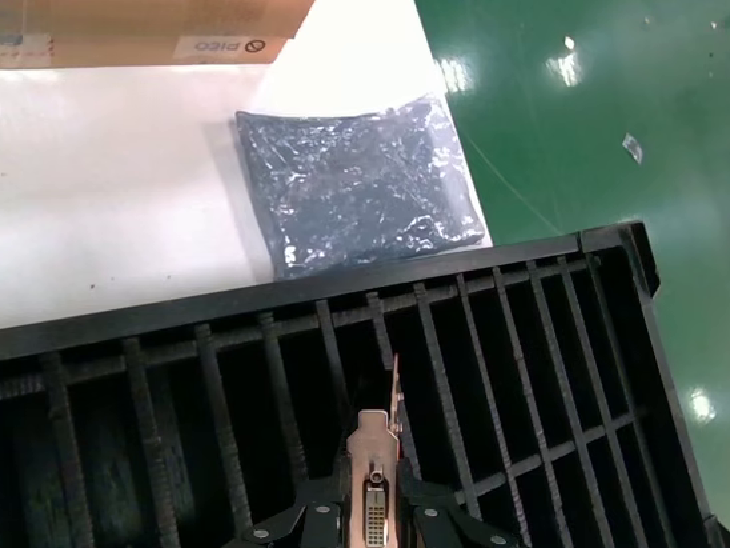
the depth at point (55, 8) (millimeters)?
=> 337 mm
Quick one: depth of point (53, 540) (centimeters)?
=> 32.6 cm
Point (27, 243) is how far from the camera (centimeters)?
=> 36.8 cm
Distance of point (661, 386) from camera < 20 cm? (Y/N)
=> N
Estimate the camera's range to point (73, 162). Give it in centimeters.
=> 39.5 cm
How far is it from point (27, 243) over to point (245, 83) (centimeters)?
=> 23.7 cm
